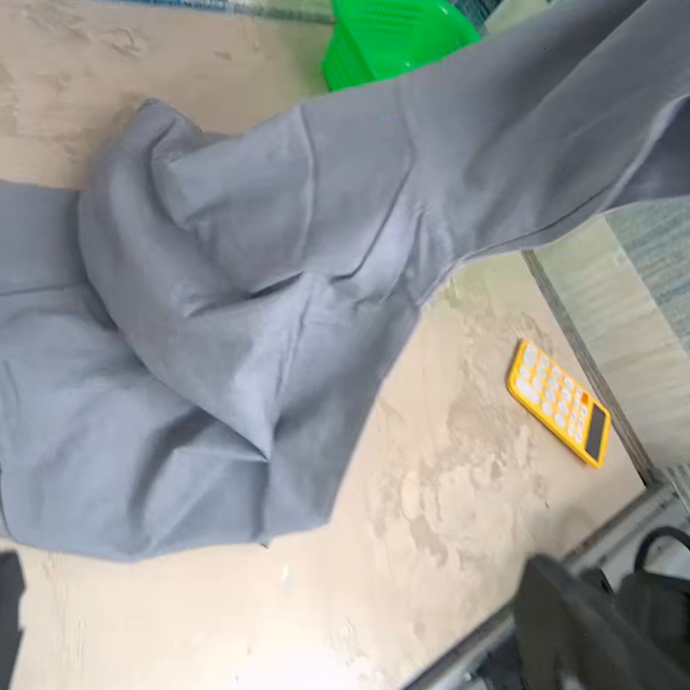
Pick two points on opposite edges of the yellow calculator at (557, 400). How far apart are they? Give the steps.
Physical size ≈ 15.2 cm
Opposite edges: (512, 359), (608, 447)
Size in the image = √((608 - 512)² + (447 - 359)²) = 130 px
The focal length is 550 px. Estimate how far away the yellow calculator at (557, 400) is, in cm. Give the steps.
Depth = focal length × physical size / size in the image = 550 × 15.2 / 130 = 64.3 cm
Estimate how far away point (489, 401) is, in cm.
63.0
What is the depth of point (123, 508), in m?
0.402
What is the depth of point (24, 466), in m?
0.390
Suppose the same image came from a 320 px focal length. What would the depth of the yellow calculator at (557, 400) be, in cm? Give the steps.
Depth = focal length × physical size / size in the image = 320 × 15.2 / 130 = 37.4 cm
